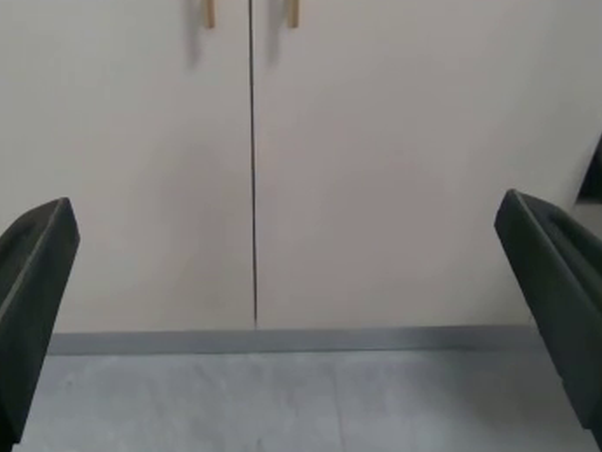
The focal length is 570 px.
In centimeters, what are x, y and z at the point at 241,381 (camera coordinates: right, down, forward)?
(-10.2, 26.2, 93.9)

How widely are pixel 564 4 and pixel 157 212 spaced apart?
50.6 centimetres

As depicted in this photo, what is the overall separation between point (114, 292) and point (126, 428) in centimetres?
23.2

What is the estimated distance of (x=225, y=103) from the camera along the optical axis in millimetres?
628

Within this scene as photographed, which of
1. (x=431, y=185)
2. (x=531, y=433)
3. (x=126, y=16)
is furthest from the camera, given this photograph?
(x=531, y=433)

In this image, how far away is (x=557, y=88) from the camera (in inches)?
25.76

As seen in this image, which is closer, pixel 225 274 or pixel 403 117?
pixel 403 117

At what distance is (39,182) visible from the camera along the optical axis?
66.7 cm

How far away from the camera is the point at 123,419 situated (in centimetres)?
87.0

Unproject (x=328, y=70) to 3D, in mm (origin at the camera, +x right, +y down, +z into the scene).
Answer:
(27, -166, 615)

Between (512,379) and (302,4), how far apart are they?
0.70 metres

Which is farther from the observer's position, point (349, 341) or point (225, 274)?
point (349, 341)

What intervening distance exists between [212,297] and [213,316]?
4.2 cm

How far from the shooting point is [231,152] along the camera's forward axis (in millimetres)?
667

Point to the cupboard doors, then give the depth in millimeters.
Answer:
[241, 110], 634 millimeters

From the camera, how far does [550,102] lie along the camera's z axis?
66.4 centimetres

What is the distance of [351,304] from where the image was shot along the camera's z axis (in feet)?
2.79

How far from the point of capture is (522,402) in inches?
36.16
